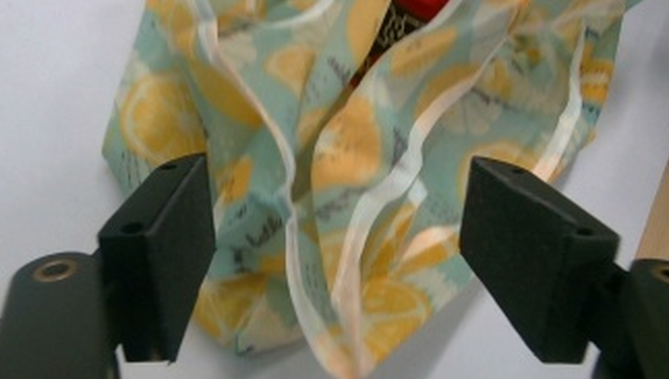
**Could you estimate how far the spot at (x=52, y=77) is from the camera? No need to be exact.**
21 centimetres

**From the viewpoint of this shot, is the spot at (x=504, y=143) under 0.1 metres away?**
nope

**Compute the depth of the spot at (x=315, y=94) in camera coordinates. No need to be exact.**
15 centimetres

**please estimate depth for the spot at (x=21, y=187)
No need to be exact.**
17 centimetres

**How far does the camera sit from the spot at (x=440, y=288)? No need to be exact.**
16 centimetres

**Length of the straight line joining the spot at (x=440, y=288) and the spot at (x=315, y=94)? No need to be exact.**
8 centimetres

